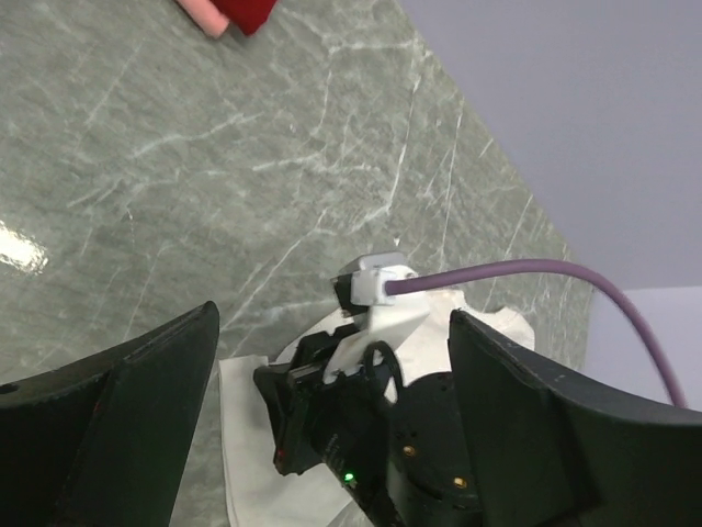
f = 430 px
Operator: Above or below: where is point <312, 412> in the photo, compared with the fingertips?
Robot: below
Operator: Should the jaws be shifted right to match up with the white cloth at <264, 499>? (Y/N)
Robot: N
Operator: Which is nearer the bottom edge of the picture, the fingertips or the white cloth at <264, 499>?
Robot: the white cloth at <264, 499>
